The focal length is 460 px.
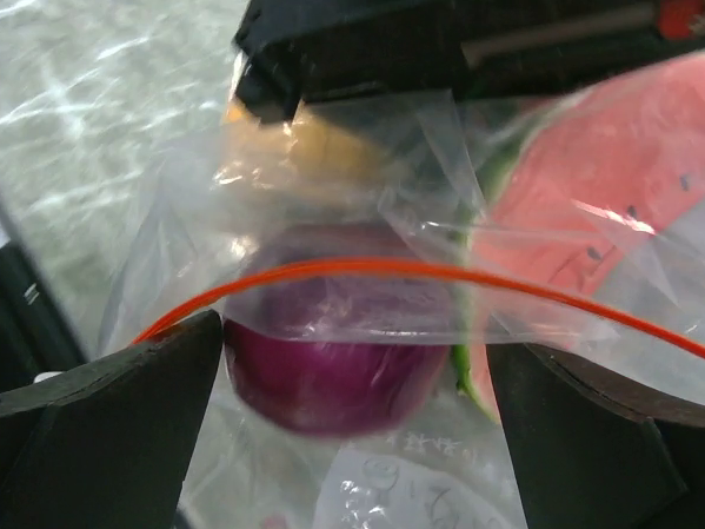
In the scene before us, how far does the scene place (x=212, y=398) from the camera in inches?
7.76

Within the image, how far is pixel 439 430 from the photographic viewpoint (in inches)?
7.08

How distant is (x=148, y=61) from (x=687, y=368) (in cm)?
26.6

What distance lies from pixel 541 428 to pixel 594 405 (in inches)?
1.07

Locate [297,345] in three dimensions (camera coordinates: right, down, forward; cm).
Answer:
(-1.6, 2.3, 13.3)

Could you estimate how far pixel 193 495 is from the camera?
0.194 meters

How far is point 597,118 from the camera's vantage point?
173 mm

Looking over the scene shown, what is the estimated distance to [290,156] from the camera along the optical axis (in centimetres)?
19.7

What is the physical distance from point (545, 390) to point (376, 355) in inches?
1.94

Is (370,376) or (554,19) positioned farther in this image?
(370,376)

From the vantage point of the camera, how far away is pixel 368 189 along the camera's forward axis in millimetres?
185

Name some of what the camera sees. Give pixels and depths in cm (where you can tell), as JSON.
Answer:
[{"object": "watermelon slice", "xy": [606, 186], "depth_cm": 17.3}, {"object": "orange zip strip", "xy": [453, 272]}]

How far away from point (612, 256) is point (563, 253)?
0.78 inches

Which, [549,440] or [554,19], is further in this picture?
[549,440]

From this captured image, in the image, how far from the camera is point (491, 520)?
0.566ft

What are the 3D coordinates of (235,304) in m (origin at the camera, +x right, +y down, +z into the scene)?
(-0.036, 0.012, 0.143)

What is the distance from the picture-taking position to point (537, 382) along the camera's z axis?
104mm

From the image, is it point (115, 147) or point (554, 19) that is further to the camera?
point (115, 147)
